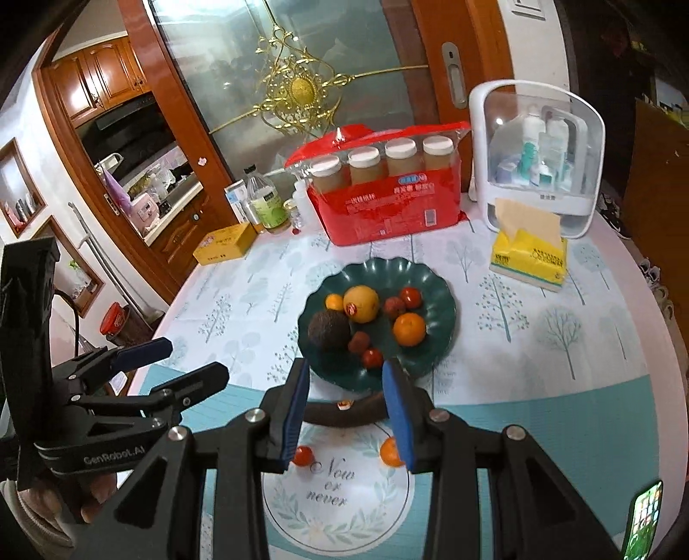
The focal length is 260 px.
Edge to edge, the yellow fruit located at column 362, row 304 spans 52 millimeters.
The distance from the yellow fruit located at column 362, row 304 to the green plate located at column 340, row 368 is 95 millimeters.
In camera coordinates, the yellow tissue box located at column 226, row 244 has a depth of 641 millimeters.
